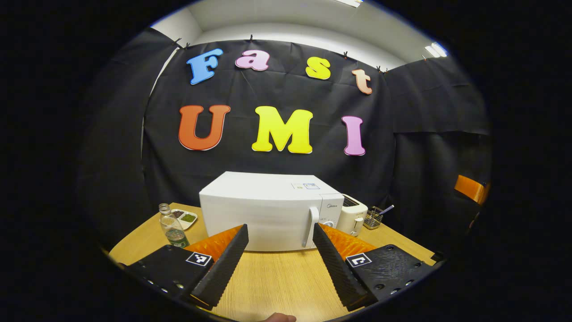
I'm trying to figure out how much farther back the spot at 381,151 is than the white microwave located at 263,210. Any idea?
by 562 mm
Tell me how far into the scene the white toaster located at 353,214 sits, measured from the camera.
It's about 439 mm away.
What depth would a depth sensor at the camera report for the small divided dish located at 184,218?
It's about 467 mm away.
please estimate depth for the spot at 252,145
Depth: 754 mm.
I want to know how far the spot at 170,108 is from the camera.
Around 589 mm.
